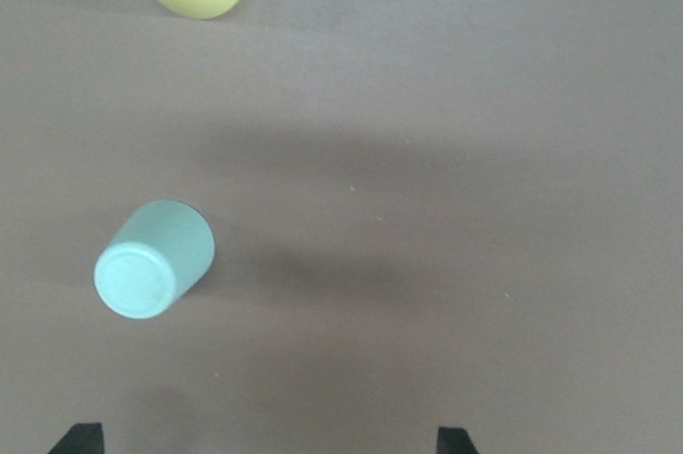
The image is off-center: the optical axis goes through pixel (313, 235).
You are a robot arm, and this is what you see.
Give me the position of the mint cup, taking the gripper's closed fingertip point as the reference, in mm along the camera axes (x right, y down, z forward).
=> (-96, -43, 207)
